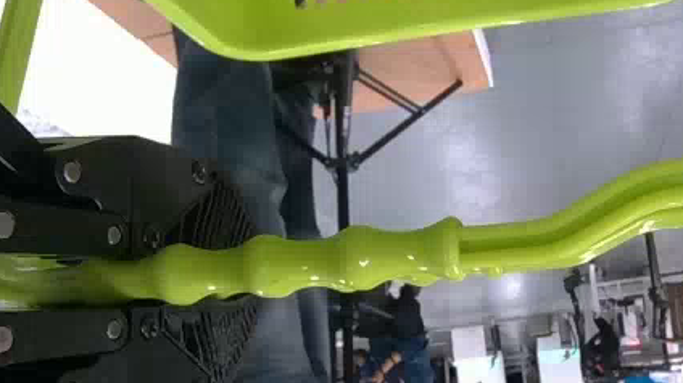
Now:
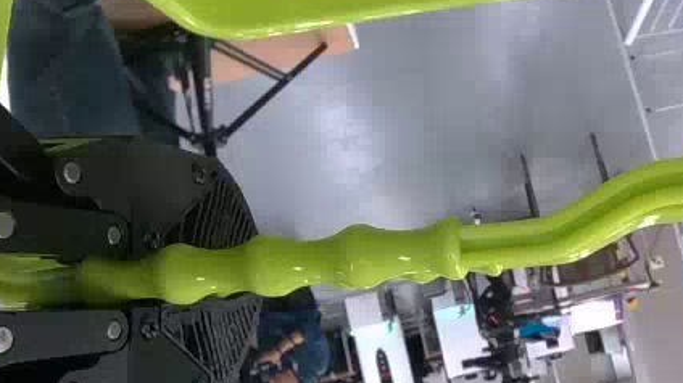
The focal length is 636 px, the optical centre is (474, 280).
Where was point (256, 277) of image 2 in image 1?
moved
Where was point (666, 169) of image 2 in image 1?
moved
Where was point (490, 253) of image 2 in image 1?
moved
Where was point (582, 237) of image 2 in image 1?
moved
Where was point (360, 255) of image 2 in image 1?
moved
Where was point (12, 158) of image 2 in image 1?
on the gripper
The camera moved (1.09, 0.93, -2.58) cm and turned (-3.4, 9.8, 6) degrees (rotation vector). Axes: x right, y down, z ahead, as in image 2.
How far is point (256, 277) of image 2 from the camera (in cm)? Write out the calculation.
In image 1: it moved, so can't triangulate
Depth ≈ 15.0 cm
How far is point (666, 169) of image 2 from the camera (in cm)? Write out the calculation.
In image 1: it moved, so can't triangulate
Depth ≈ 15.1 cm
